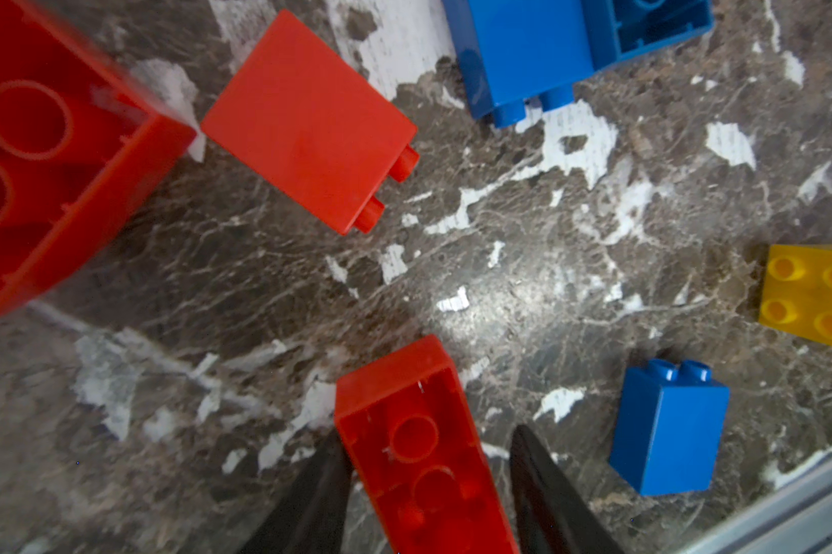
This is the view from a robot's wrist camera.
The red lego at 405,426 — how much sideways and how much up or down to line up?

Left 0.005 m; up 0.007 m.

sideways move needed to align with the blue lego at 675,403?

Right 0.086 m.

How much reach is still needed along the approach axis to get level with the blue lego at 675,403?

0.021 m.

